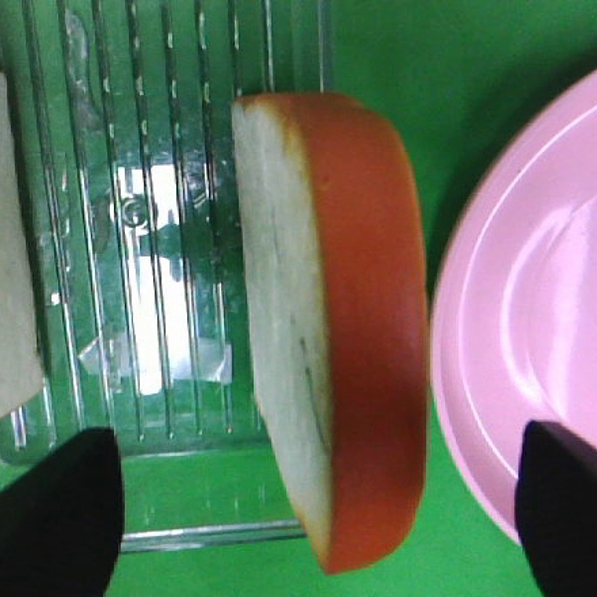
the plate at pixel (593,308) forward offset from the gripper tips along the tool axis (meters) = 0.134
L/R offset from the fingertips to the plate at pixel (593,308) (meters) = right: 0.107
